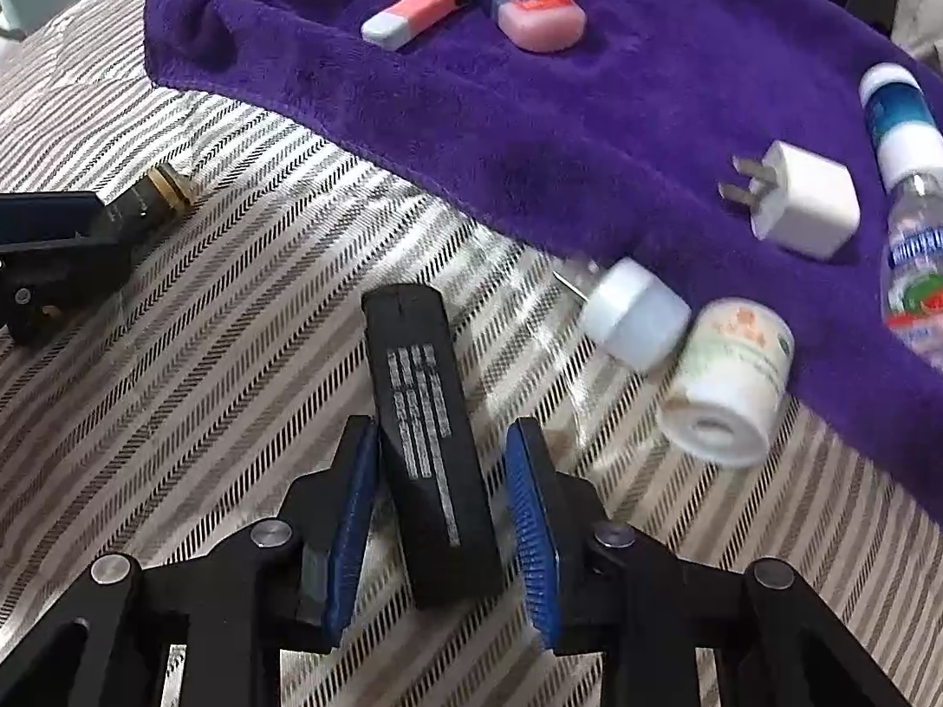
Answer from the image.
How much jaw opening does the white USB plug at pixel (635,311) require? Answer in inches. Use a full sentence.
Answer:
The breadth of the white USB plug at pixel (635,311) is about 0.9 in.
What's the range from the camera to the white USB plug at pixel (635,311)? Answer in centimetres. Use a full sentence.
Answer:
The white USB plug at pixel (635,311) lies at roughly 12.0 cm from the camera.
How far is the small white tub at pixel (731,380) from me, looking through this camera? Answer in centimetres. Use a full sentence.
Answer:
Measured from the camera, the small white tub at pixel (731,380) is 10.4 cm away.
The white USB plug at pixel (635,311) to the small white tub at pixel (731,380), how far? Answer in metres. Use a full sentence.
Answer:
The Euclidean distance from the white USB plug at pixel (635,311) to the small white tub at pixel (731,380) measures 0.028 m.
